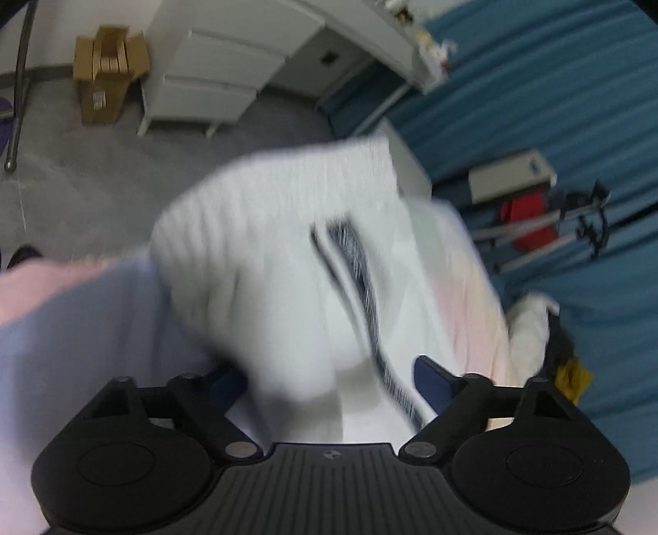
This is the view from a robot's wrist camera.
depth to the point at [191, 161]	98.5 cm
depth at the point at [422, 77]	116.5 cm
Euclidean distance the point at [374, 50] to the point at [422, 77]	39.1 cm
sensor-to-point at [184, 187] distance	93.9 cm
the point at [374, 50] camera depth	89.9 cm
